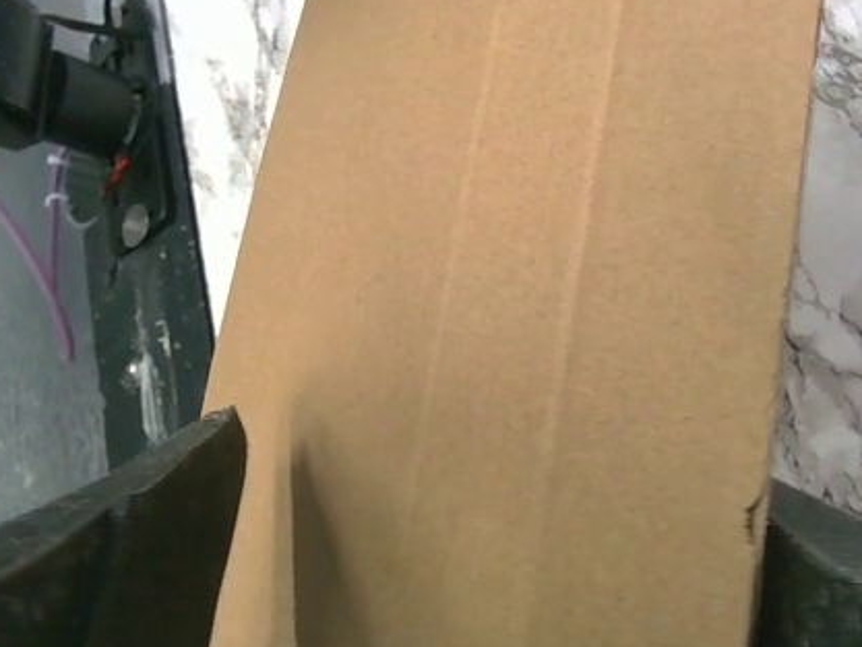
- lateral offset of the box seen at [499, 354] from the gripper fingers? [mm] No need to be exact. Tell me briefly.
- Something like 10 mm right.
